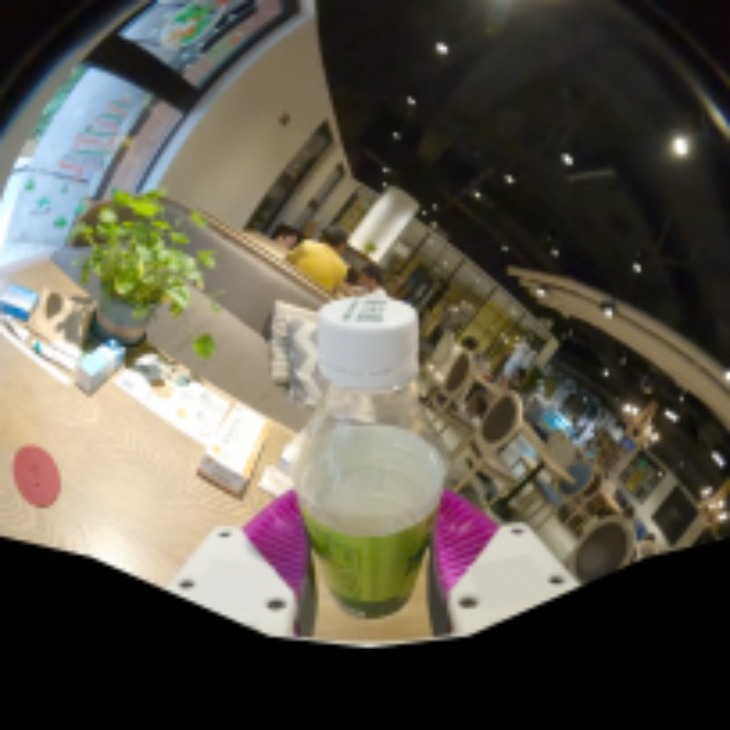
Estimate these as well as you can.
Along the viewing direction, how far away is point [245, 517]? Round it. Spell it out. forty centimetres
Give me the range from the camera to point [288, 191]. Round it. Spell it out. three hundred eighty-one centimetres
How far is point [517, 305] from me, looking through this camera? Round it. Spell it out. five hundred forty-four centimetres
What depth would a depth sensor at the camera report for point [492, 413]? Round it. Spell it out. two hundred forty-eight centimetres
